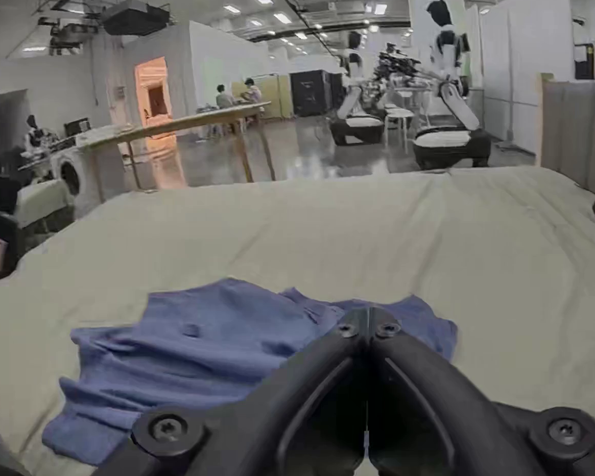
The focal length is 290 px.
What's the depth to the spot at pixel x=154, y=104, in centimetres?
696.2 cm
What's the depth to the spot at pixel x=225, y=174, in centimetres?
361.0 cm
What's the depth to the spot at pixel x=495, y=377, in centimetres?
27.0 cm
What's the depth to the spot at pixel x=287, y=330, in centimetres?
42.3 cm
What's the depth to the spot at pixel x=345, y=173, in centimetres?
272.6 cm
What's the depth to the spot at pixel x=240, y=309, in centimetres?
47.8 cm
